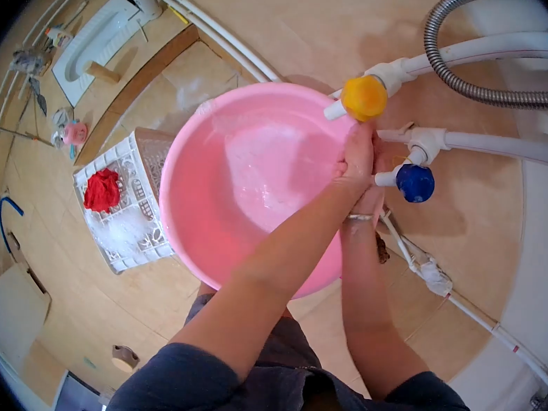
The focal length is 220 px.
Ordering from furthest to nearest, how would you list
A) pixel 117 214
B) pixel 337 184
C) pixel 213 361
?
pixel 117 214, pixel 337 184, pixel 213 361

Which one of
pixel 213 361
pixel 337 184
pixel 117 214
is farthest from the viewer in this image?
pixel 117 214

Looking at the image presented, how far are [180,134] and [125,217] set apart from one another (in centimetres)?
29.7

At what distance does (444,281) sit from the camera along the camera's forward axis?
0.554 meters

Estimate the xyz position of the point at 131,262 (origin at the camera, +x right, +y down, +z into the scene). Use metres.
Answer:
(-0.397, 0.154, 0.482)

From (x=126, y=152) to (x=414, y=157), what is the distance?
568mm

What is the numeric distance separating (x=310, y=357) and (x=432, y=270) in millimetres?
528

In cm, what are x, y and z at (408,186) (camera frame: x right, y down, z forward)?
(14.0, -2.0, 19.2)

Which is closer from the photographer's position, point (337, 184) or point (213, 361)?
point (213, 361)

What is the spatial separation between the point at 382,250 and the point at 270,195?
0.558 m

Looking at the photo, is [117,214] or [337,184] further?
[117,214]

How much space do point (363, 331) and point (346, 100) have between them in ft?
0.960

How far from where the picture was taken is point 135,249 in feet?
1.516

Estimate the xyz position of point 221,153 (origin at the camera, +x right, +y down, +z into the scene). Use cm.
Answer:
(-11.4, -11.3, 45.0)

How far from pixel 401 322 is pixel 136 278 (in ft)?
5.210

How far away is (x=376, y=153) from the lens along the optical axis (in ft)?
0.937

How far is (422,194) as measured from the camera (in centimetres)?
18.2

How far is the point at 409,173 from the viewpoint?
190 millimetres

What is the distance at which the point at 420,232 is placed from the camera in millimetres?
584

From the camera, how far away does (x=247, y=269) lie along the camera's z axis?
0.220m

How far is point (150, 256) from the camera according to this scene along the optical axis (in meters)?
0.493

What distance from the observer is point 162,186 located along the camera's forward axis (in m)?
0.314
